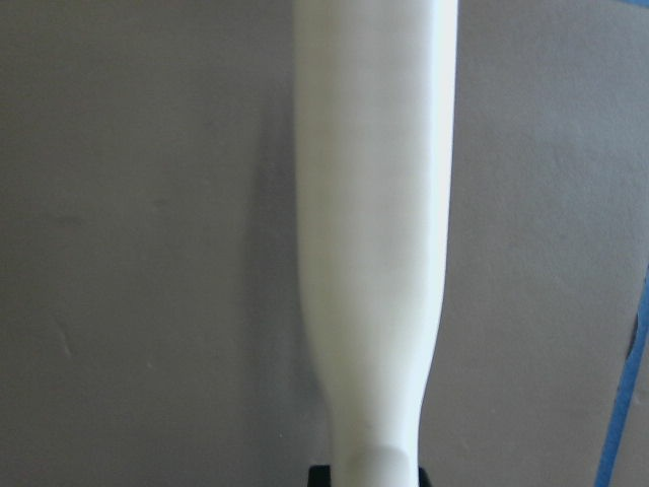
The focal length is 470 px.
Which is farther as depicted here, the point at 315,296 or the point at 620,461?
the point at 620,461

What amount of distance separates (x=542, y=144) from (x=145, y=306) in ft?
0.792

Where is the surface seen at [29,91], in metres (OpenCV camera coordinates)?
(-0.153, -0.077, 0.241)

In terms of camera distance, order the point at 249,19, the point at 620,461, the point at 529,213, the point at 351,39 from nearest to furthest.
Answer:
the point at 351,39, the point at 249,19, the point at 529,213, the point at 620,461

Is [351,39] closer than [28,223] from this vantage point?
Yes

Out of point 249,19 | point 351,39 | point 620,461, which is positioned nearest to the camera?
point 351,39

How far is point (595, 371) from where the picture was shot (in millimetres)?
288

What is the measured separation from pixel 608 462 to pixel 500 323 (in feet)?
0.395

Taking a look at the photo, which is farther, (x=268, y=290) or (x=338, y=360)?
(x=268, y=290)

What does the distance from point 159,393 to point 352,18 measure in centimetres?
22.7

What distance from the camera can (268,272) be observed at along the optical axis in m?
0.263

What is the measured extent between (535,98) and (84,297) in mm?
274

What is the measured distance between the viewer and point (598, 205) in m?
0.275

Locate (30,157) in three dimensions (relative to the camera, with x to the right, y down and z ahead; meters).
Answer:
(-0.154, -0.044, 0.245)

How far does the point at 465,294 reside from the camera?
275 mm

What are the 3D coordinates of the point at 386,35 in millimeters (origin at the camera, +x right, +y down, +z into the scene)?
(16, -54, 122)

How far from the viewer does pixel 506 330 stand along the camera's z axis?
0.279 m

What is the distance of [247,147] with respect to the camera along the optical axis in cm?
25.4

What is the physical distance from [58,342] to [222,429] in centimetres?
10.3

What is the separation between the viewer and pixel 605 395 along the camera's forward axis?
0.953ft

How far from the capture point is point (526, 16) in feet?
0.847

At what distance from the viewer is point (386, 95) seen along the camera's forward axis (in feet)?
0.399

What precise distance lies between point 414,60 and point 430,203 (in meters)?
0.038
